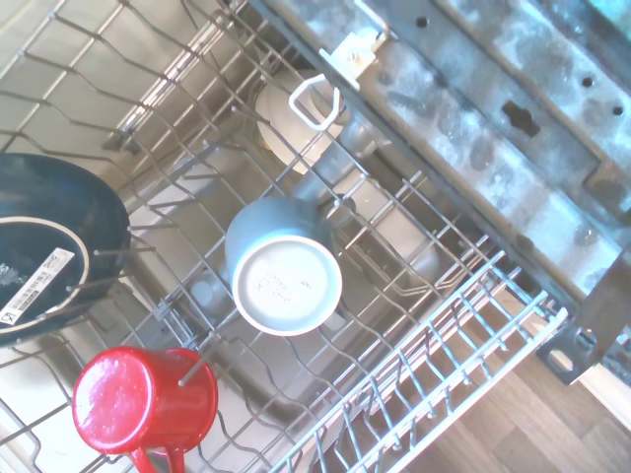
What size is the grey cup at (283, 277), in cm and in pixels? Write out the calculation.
Physical size ≈ 11.0 cm
Opposite edges: (264, 197), (298, 334)
Size in the image = √((298 − 264)² + (334 − 197)²) = 141 px
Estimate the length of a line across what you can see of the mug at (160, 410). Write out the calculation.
Physical size ≈ 11.3 cm
Opposite edges: (72, 407), (215, 412)
Size in the image = √((215 − 72)² + (412 − 407)²) = 143 px
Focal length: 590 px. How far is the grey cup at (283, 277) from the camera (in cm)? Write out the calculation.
Depth = focal length × physical size ÷ size in the image = 590 × 11.0 ÷ 141 = 46.0 cm
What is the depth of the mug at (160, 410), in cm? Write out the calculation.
Depth = focal length × physical size ÷ size in the image = 590 × 11.3 ÷ 143 = 46.6 cm
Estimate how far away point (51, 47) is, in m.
0.453
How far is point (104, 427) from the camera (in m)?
0.443
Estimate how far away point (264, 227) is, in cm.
42.5
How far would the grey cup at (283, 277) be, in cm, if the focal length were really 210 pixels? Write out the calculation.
Depth = focal length × physical size ÷ size in the image = 210 × 11.0 ÷ 141 = 16.4 cm
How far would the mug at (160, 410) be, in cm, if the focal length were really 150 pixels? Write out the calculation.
Depth = focal length × physical size ÷ size in the image = 150 × 11.3 ÷ 143 = 11.9 cm
